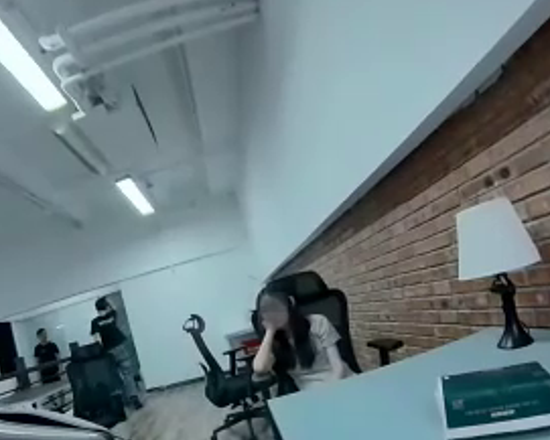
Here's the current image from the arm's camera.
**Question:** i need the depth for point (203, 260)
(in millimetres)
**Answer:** 4871 millimetres

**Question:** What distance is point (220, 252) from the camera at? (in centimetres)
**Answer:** 495.9 centimetres

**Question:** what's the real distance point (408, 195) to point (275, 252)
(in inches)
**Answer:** 92.4 inches

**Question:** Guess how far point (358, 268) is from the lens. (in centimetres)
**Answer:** 195.9 centimetres

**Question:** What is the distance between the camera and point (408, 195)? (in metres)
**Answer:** 1.366 metres

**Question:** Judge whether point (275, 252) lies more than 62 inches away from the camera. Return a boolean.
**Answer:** True

